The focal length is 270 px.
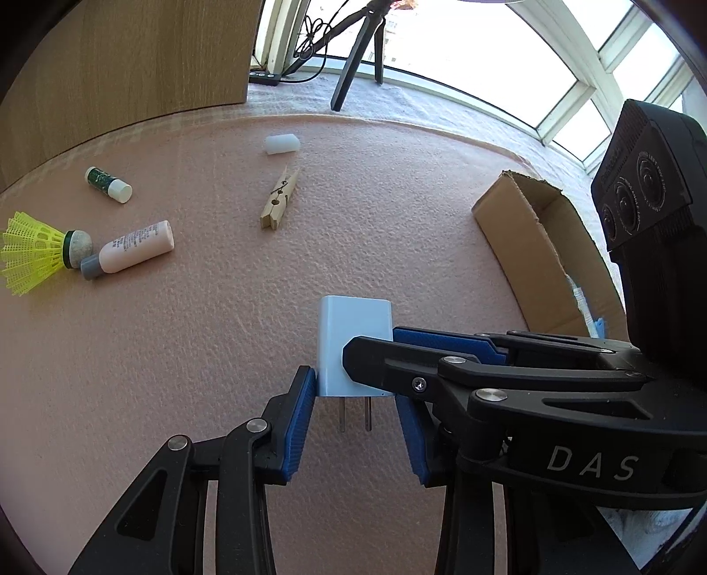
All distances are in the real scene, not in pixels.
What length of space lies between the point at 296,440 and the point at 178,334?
10.3cm

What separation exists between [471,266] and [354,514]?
8.48 inches

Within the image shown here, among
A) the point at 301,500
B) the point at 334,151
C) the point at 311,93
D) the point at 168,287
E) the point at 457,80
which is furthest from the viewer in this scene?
the point at 457,80

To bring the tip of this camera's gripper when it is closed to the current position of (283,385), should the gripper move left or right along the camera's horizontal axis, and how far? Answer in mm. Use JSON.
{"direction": "left", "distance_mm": 39}

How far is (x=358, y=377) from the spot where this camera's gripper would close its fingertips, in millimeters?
23

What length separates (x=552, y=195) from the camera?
27.8 centimetres

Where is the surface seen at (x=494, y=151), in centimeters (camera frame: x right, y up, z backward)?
(25.3, 27.2, -39.0)

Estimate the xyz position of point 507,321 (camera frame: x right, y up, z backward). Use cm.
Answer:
(13.7, -1.8, -21.7)

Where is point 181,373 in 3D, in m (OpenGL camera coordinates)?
(-0.096, -0.040, -0.125)

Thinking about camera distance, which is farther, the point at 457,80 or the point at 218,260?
the point at 457,80

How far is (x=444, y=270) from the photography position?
21.5 cm

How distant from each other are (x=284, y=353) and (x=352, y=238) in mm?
98

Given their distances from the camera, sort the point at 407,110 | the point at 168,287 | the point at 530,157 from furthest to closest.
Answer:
the point at 530,157 → the point at 407,110 → the point at 168,287

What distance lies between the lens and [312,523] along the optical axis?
0.369ft

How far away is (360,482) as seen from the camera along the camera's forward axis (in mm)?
131

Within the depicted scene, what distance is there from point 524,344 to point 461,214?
192mm

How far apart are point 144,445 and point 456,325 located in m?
0.224

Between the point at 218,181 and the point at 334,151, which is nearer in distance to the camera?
the point at 218,181

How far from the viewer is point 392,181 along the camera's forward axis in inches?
9.57

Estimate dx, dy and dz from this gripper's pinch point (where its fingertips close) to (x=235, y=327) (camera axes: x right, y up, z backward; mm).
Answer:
(-69, 20, -16)

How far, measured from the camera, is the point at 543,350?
0.098 metres

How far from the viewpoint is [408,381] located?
0.086m

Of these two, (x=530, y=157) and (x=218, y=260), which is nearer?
(x=218, y=260)

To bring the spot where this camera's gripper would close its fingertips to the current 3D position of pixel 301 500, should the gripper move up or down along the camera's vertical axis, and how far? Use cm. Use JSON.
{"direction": "down", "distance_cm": 7.3}

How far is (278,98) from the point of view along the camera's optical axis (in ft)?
0.862

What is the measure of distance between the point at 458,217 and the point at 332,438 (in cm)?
23.0

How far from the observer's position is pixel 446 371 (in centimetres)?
7.6
